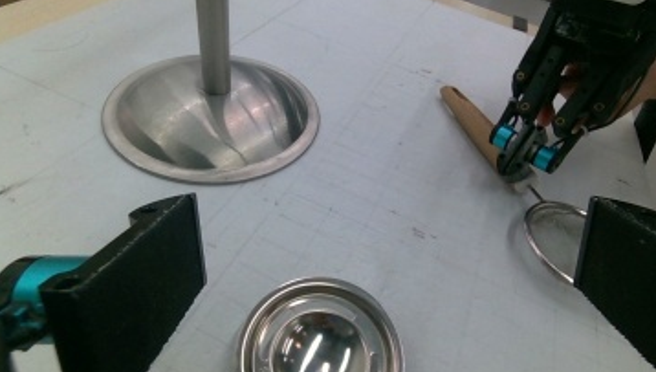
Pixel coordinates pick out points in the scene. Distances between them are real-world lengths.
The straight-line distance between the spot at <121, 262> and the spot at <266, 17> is 38.9 cm.
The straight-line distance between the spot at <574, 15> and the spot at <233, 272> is 24.7 cm.
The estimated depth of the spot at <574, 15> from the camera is 23.1 cm.
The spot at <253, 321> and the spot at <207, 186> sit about 10.0 cm from each other.
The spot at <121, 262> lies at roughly 6.7 cm from the camera.
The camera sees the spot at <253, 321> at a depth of 17.6 cm.
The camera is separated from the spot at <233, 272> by 20.7 cm.
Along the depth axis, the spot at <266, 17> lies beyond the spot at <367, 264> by 18.6 cm.
